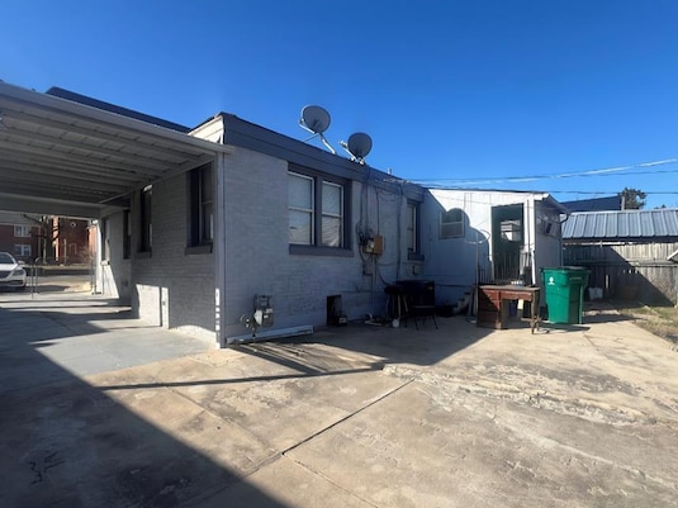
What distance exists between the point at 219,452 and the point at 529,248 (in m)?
9.82

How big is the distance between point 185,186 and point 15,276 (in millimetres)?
15363

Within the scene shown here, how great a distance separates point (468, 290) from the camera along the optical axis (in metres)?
11.0

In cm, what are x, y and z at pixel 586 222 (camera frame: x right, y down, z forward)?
(1257, -160, 1859)

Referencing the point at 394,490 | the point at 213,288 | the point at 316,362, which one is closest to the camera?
the point at 394,490

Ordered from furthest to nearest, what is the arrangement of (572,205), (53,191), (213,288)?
(572,205) → (53,191) → (213,288)

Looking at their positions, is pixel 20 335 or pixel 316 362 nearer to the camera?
pixel 316 362

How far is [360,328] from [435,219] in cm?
507

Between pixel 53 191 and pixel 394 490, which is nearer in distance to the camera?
pixel 394 490

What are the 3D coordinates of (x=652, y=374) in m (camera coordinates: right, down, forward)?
(4.28, 1.65, 4.91)

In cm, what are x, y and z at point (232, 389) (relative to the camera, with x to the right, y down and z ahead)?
(-129, 165, 459)

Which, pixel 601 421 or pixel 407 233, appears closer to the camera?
pixel 601 421

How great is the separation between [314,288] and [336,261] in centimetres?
95

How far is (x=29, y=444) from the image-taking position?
10.7 feet

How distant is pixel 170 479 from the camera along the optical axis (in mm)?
2746

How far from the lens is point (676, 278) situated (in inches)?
506

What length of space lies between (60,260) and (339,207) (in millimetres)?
48435

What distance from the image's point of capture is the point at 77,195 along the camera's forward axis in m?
10.8

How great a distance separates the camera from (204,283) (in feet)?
23.8

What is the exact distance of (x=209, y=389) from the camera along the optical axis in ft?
15.0

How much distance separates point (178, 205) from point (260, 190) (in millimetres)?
2083

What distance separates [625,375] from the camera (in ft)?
15.9

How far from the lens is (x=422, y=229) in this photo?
11973 mm
